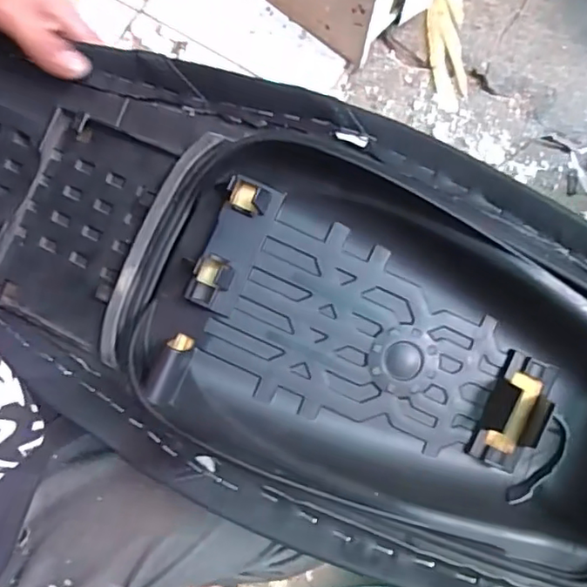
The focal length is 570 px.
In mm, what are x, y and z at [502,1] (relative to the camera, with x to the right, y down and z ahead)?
(318, -436, 859)

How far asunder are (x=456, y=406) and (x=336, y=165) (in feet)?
0.570

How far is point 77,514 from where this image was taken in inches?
17.49

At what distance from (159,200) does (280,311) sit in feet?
0.389

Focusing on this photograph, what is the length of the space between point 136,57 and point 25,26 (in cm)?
7.6

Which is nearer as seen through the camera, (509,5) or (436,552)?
(436,552)

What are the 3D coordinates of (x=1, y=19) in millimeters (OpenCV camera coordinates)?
(-201, -190, 424)

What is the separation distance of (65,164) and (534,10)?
73.9 centimetres

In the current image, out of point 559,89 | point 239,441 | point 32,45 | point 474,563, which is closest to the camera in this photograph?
point 474,563

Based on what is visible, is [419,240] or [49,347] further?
[49,347]

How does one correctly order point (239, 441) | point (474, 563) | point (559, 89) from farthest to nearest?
point (559, 89), point (239, 441), point (474, 563)

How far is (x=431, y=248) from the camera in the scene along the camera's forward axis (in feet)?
1.182

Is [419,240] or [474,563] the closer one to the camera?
[474,563]

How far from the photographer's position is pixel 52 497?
455 mm

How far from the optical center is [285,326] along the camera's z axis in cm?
37.8

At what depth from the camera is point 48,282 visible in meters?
0.450

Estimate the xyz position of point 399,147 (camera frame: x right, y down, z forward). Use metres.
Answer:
(0.070, -0.093, 0.369)

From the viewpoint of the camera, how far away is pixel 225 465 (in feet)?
1.215

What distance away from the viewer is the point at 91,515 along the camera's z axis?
1.449 feet

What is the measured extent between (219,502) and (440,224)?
0.733ft

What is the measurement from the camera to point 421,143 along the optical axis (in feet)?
1.193

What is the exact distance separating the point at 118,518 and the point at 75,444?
82 millimetres

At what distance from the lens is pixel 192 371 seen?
0.377m
